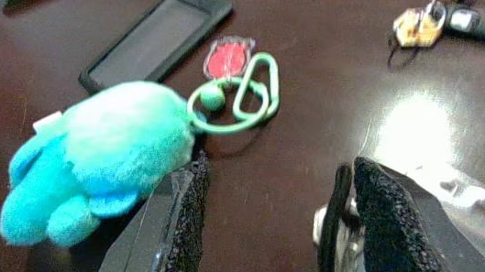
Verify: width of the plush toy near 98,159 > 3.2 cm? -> Yes.
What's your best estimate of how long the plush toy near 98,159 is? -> Roughly 11 cm.
